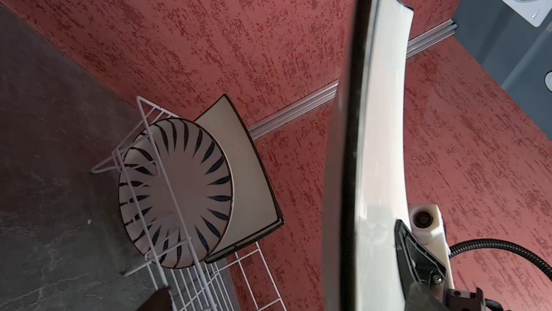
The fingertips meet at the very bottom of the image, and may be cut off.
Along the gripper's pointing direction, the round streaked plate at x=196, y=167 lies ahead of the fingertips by 29.6 cm.
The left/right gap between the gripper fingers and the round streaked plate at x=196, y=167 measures 13.0 cm left.
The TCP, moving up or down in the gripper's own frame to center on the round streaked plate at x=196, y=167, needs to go 13.8 cm down.
